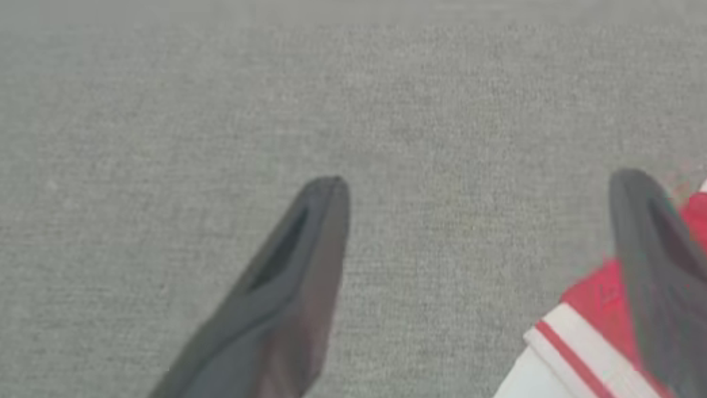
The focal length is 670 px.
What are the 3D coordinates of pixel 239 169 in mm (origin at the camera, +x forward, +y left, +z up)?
(275, 43, 12)

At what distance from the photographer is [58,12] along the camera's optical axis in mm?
367

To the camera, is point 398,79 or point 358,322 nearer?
point 358,322

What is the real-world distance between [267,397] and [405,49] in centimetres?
24.8

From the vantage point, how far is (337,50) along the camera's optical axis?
1.025 feet

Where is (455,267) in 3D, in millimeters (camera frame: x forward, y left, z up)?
(230, -35, -24)

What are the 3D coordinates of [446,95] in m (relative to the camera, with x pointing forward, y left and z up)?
(0.283, -0.039, 0.045)

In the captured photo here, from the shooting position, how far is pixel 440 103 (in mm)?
280

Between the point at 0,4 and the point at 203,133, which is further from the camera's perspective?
the point at 0,4

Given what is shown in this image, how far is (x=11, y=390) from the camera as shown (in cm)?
23.7

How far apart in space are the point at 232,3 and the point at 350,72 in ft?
0.287

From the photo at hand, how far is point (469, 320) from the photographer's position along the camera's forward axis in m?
0.218

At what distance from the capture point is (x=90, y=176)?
0.286 m

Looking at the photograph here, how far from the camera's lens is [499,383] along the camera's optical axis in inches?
8.09

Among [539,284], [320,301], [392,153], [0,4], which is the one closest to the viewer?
[320,301]

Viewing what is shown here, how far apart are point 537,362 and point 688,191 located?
0.297 feet

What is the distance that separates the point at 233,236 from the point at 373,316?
6.2 cm

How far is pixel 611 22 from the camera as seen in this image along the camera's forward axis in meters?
0.301

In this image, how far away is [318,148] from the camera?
0.274 metres

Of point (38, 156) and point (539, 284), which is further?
point (38, 156)

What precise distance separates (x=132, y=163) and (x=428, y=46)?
13.3cm

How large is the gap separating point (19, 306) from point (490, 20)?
8.72 inches

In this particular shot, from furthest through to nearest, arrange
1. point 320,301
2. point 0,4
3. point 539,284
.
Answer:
1. point 0,4
2. point 539,284
3. point 320,301
